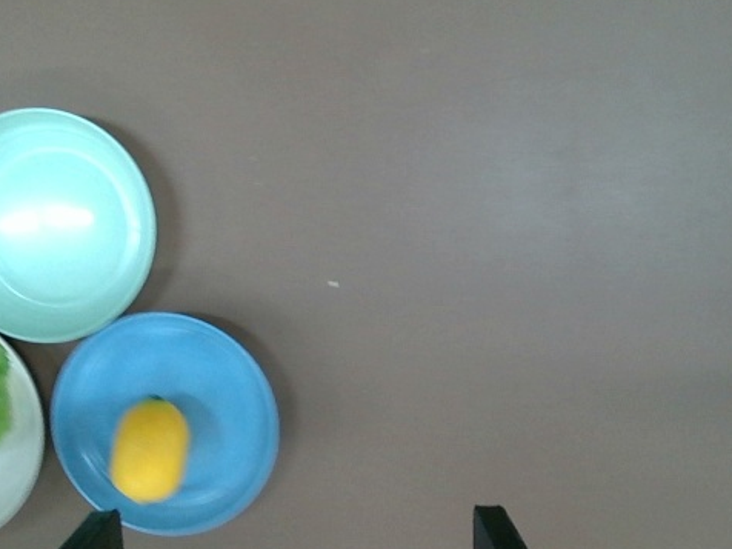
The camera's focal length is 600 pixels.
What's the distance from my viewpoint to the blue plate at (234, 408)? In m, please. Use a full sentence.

Measured from the camera, the blue plate at (234, 408) is 0.522 m away.

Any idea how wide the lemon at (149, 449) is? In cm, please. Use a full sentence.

From the image, the width of the lemon at (149, 449) is estimated at 5.9 cm.

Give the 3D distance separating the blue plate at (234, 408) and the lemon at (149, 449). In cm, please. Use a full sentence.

As the crow flies, the blue plate at (234, 408) to the lemon at (149, 449) is 8.0 cm.

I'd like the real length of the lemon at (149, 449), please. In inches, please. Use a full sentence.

A ruler laid along the lemon at (149, 449) would read about 3.4 in.

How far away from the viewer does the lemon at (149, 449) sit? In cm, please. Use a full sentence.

The distance between the lens and the lemon at (149, 449) is 47.4 cm.

